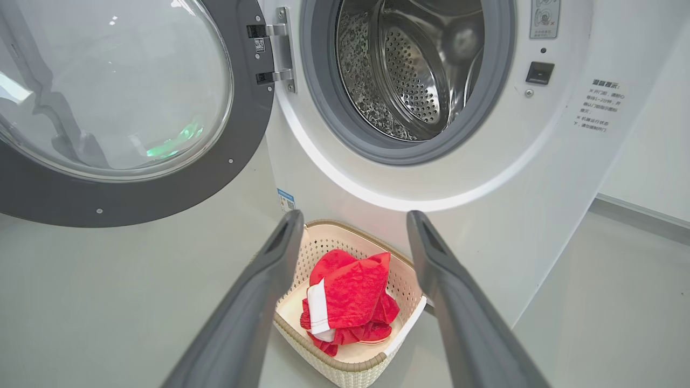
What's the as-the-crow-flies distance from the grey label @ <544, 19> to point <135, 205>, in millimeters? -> ~552 mm
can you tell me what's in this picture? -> a gripper reaches toward a basket holding red and white fabric, in front of an open front-loading washing machine.
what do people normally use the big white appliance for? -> washing clothes
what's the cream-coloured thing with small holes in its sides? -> it's a laundry basket.
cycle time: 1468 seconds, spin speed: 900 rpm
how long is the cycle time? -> the cycle time is 1468 seconds.
